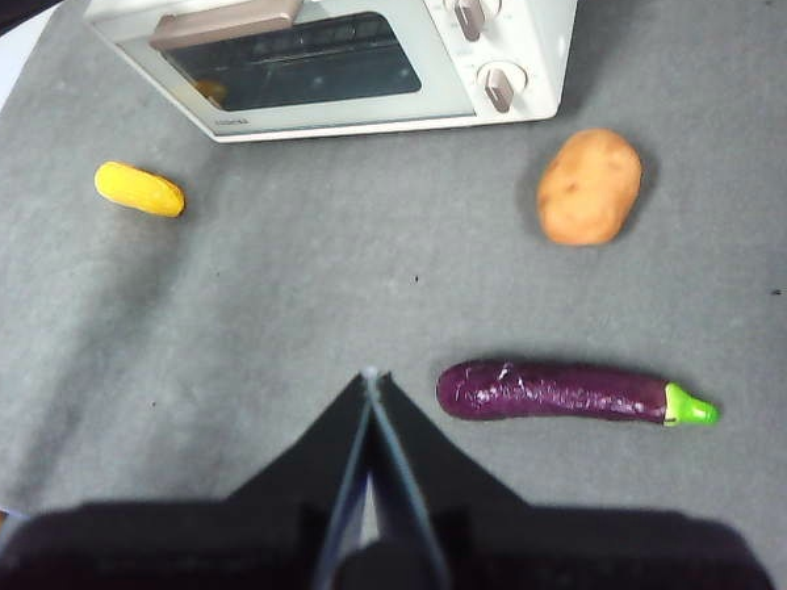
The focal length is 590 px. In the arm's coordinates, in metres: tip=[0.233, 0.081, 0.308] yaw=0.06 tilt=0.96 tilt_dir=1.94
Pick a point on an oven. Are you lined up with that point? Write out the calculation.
Oven: at (340, 37)
Going straight down, the gripper lands at: (561, 539)
Gap right in the picture ≈ -0.091 m
Gap up in the picture ≈ 0.332 m
Picture right, in the arm's axes = (cos(yaw), sin(yaw)) = (cos(0.06), sin(0.06)) = (0.998, 0.060)
Picture up, in the arm's axes = (-sin(yaw), cos(yaw)) = (-0.060, 0.998)
Move = gap right × picture right + gap up × picture up = -0.091 × (0.998, 0.060) + 0.332 × (-0.060, 0.998) = (-0.111, 0.326) m
New position = tip + move = (0.233, 0.081) + (-0.111, 0.326) = (0.122, 0.407) m
Length of the move = √((-0.111)² + 0.326²) = 0.344 m
Lined up (within 0.02 m)? 0.344 ≥ 0.02, so no
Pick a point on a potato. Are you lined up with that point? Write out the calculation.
Potato: at (589, 187)
Going straight down, the gripper lands at: (561, 539)
Gap right in the picture ≈ 0.059 m
Gap up in the picture ≈ 0.212 m
Picture right, in the arm's axes = (cos(yaw), sin(yaw)) = (cos(0.06), sin(0.06)) = (0.998, 0.060)
Picture up, in the arm's axes = (-sin(yaw), cos(yaw)) = (-0.060, 0.998)
Move = gap right × picture right + gap up × picture up = 0.059 × (0.998, 0.060) + 0.212 × (-0.060, 0.998) = (0.046, 0.215) m
New position = tip + move = (0.233, 0.081) + (0.046, 0.215) = (0.279, 0.296) m
Length of the move = √(0.046² + 0.215²) = 0.220 m
Lined up (within 0.02 m)? 0.220 ≥ 0.02, so no
